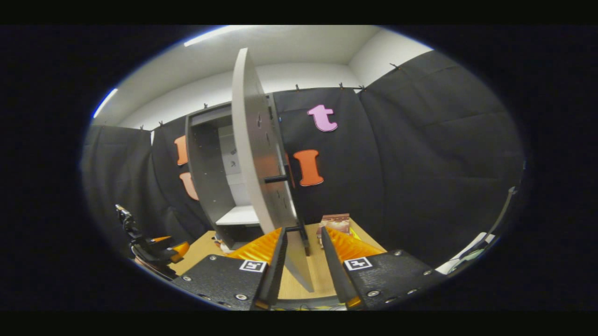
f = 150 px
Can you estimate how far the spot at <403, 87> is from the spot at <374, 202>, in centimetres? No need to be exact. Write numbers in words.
ninety-nine centimetres
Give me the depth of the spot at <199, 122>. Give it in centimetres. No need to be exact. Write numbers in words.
fifty centimetres
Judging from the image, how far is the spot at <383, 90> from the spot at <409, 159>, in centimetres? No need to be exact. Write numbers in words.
fifty-eight centimetres
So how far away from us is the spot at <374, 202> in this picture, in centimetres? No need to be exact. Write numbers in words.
one hundred six centimetres
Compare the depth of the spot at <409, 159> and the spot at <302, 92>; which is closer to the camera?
the spot at <409, 159>
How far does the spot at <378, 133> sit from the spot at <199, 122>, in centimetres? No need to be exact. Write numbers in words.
one hundred twelve centimetres
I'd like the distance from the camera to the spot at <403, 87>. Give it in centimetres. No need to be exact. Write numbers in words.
sixty-two centimetres
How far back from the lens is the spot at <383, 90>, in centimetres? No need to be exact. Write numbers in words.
eighty centimetres
